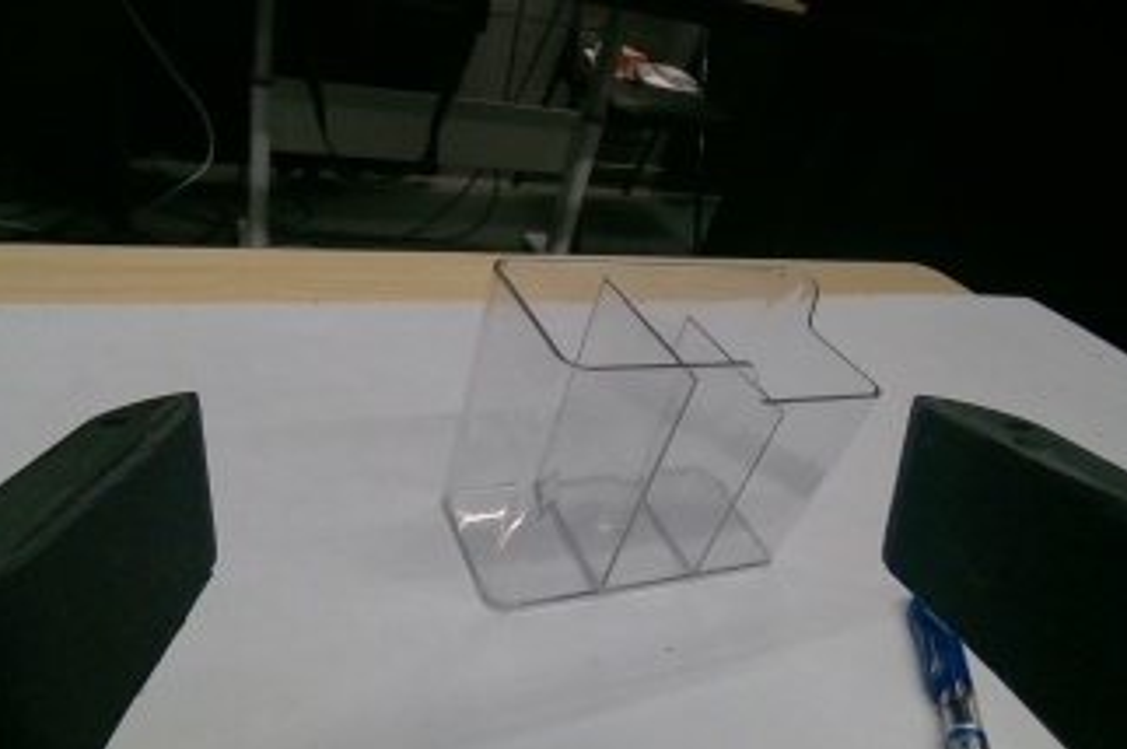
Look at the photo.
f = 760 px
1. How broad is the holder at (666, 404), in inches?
~5.4 inches
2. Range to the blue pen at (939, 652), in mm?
~276 millimeters
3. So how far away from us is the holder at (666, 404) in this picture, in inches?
~9.0 inches
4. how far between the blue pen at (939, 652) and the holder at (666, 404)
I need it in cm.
~15.0 centimeters
